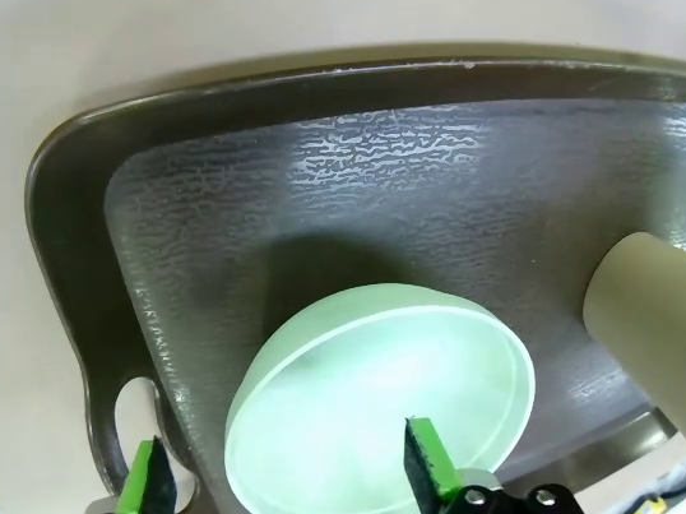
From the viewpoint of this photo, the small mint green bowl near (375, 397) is 0.184 meters away.
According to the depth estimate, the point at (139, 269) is 0.157 meters from the camera.
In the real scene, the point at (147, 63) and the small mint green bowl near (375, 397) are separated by 0.152 meters, point to point.
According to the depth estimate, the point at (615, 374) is 0.264 meters from the camera.
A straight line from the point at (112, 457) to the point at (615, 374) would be 0.293 meters long.
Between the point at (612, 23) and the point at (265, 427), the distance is 0.226 meters.
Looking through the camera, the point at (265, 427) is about 0.163 meters away.
